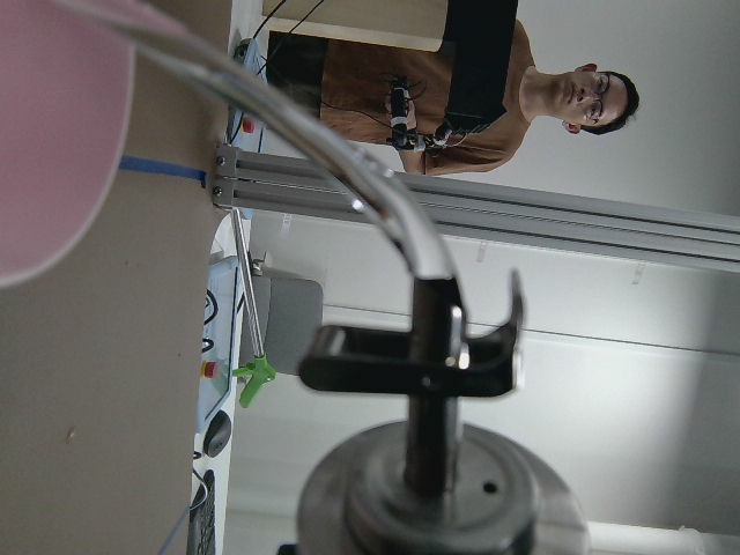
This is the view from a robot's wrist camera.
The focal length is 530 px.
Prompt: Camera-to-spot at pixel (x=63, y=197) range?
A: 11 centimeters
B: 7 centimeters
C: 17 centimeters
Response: A

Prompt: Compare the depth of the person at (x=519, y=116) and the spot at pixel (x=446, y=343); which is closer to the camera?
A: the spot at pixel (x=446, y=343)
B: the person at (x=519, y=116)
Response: A

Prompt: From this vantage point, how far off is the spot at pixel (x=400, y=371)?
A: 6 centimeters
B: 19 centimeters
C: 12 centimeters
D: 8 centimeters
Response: B

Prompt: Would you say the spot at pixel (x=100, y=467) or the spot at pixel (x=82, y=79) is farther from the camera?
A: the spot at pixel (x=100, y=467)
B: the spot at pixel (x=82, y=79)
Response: A

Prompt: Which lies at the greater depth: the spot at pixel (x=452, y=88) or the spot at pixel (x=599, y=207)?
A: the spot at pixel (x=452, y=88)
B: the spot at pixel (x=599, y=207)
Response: A

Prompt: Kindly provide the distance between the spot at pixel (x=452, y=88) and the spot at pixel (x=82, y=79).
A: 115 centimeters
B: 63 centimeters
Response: A

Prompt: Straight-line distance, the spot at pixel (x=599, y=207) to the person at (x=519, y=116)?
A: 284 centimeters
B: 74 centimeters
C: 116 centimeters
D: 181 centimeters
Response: C

